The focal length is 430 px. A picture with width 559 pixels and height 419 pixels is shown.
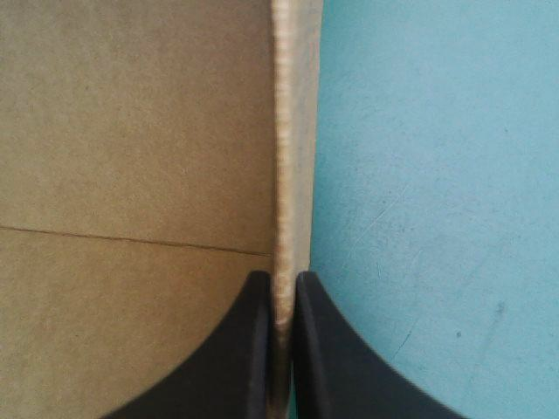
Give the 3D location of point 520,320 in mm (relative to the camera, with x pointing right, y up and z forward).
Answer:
(186, -102, 335)

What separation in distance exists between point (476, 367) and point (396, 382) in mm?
310

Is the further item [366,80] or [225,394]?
[366,80]

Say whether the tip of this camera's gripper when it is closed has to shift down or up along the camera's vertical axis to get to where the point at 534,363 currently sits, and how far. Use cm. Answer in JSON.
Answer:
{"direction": "down", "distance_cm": 9.9}

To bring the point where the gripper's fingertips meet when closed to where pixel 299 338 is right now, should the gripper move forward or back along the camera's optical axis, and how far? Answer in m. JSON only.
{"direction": "back", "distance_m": 0.028}

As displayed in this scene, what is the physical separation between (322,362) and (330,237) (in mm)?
293

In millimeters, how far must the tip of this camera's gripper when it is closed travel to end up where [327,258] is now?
245

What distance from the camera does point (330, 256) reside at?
363 millimetres

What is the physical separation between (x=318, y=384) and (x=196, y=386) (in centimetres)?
1.9

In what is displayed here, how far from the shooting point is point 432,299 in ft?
1.14

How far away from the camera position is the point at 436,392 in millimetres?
331

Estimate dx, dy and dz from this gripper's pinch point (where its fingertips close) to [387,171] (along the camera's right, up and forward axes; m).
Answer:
(0.093, 0.047, 0.251)

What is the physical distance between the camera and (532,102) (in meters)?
0.37

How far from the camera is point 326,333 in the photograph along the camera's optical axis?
0.282 ft

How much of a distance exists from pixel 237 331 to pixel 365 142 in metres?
0.31

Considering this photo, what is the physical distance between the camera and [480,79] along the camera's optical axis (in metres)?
0.38

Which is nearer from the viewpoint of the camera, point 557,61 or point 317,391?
point 317,391

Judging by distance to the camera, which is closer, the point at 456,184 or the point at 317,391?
the point at 317,391

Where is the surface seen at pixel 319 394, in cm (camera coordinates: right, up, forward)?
(0.6, -3.2, 6.6)

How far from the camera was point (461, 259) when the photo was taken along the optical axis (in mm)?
350

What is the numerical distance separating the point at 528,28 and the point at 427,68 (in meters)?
0.10

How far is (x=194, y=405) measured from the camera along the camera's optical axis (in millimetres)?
61

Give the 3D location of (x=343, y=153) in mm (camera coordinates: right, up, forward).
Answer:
(58, 32, 381)

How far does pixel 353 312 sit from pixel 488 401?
0.12 metres

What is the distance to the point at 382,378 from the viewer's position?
7.1 centimetres
